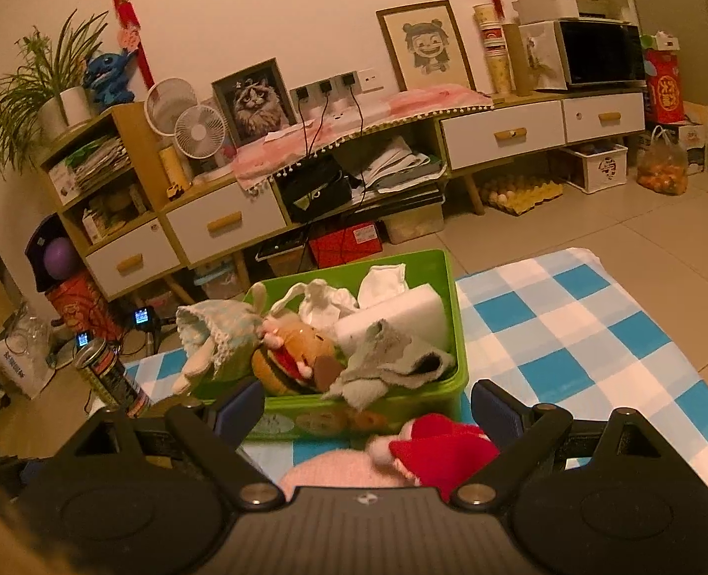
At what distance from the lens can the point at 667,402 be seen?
0.694 ft

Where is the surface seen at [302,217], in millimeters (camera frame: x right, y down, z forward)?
(-154, -210, 1091)

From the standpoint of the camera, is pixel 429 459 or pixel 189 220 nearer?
pixel 429 459

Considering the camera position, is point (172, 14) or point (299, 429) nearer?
point (299, 429)

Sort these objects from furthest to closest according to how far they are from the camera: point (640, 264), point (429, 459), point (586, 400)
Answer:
point (640, 264), point (586, 400), point (429, 459)

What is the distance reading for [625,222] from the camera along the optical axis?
95.3cm

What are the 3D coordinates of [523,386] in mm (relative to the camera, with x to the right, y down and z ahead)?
(146, 85, 289)

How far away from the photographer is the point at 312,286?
0.393 metres

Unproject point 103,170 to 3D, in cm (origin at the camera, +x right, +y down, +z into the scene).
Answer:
(-78.7, -37.1, 92.8)

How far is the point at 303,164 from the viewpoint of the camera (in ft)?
3.492

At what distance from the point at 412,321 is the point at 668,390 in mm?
243

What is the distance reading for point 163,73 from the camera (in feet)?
3.427

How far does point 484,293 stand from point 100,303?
4.745ft

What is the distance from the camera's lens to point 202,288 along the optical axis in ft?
4.140

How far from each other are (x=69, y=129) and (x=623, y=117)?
197.3 centimetres

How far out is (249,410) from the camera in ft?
0.375

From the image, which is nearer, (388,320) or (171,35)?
(388,320)

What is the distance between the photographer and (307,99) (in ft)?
3.834

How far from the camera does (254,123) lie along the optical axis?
1.200 metres

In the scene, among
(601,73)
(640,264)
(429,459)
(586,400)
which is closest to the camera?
(429,459)

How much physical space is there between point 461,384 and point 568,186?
1348 mm

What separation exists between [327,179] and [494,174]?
0.650 m

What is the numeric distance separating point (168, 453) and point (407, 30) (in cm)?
142.3
